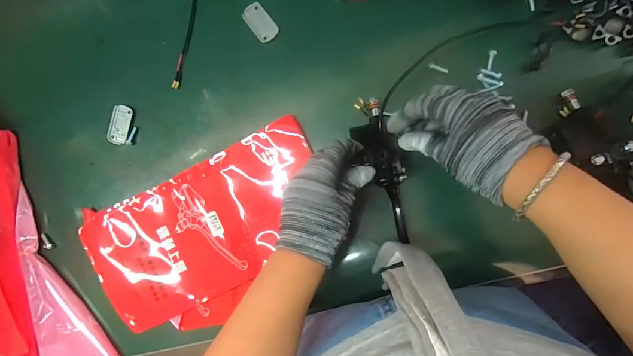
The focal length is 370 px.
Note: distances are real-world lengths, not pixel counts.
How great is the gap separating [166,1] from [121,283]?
31.77 inches

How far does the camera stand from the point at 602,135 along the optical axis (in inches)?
16.99

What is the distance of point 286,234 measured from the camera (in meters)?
0.37

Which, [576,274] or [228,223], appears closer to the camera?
[576,274]

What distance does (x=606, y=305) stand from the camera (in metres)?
0.28

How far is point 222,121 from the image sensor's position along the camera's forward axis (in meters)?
0.50

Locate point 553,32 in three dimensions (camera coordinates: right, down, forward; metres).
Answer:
(0.269, -0.166, 0.430)

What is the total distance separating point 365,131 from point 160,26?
2.687ft

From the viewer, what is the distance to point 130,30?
942mm

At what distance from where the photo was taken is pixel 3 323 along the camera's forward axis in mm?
470

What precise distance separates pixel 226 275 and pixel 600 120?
478mm

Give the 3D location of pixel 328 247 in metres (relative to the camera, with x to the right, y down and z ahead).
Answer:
(0.011, 0.067, 0.366)

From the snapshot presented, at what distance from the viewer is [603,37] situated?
1.365ft

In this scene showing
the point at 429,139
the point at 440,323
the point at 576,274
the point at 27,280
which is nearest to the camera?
the point at 440,323

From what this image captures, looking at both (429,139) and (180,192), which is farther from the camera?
(180,192)

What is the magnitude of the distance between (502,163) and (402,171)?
142mm

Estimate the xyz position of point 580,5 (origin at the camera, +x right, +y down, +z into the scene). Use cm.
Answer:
(29.1, -19.1, 41.8)

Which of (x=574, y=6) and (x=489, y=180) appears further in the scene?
(x=574, y=6)

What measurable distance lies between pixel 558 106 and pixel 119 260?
0.58m

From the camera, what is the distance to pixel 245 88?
0.49 metres

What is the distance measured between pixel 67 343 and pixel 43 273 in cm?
10.3

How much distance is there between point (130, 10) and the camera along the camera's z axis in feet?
3.00

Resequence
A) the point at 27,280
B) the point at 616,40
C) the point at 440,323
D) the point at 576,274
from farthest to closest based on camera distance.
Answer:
the point at 27,280 > the point at 616,40 > the point at 576,274 > the point at 440,323
